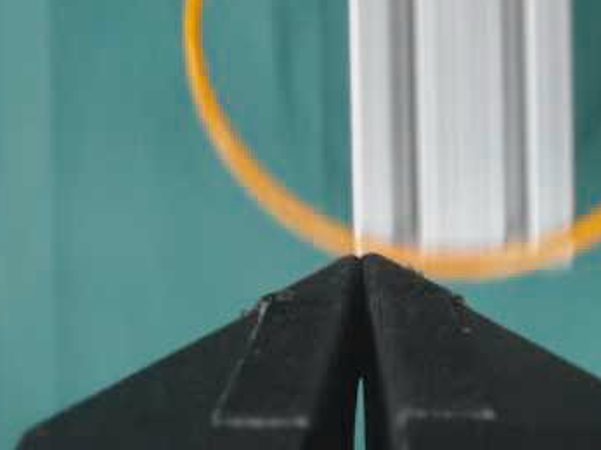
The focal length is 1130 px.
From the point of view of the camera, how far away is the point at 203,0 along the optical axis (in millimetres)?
329

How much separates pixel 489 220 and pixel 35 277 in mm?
138

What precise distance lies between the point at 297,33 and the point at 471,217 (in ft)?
0.243

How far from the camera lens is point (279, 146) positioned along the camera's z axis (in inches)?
13.11

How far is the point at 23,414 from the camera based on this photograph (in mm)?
349

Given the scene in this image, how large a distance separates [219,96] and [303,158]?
31mm

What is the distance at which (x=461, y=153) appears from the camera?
309 millimetres

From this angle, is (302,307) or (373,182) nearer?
(302,307)

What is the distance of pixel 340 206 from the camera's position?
336mm

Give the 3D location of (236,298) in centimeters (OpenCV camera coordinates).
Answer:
(-1.9, 2.2, 34.1)

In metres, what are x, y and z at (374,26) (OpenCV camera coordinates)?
(0.020, -0.053, 0.303)

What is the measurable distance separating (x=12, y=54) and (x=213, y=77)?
59 millimetres

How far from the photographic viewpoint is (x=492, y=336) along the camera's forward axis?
4.08 inches

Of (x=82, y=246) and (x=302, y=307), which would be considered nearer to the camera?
(x=302, y=307)

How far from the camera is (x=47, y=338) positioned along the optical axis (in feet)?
1.140

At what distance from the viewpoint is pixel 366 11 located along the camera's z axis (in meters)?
0.302

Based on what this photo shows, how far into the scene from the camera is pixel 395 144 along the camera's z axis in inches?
12.28

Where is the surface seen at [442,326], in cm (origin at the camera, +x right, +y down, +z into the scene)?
(1.4, 1.0, 10.7)

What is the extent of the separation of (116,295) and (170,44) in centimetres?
7.8

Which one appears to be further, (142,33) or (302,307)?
(142,33)

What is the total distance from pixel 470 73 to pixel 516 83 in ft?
0.043
